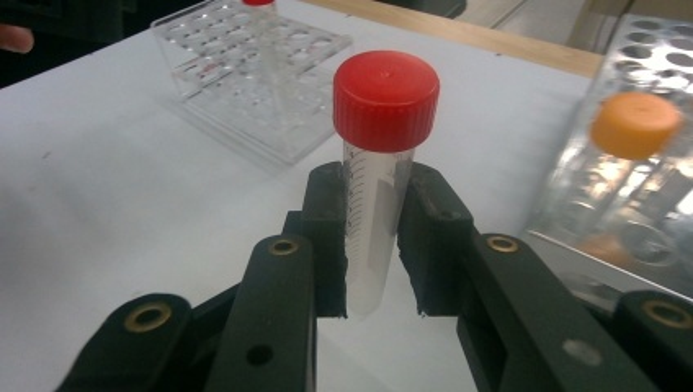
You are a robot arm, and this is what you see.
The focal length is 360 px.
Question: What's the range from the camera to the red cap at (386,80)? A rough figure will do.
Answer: The camera sees the red cap at (386,80) at a depth of 6 centimetres.

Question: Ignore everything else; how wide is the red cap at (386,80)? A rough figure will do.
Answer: The breadth of the red cap at (386,80) is about 2 centimetres.

